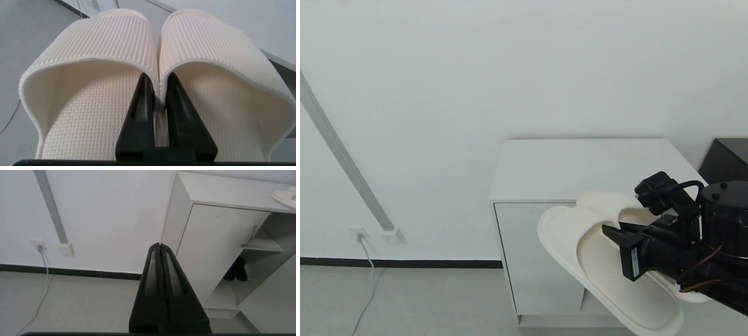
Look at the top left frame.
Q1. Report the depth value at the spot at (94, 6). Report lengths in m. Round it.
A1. About 0.30 meters.

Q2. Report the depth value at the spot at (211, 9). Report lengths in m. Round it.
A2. About 0.27 meters.

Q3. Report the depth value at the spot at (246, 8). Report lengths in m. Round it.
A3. About 0.25 meters.

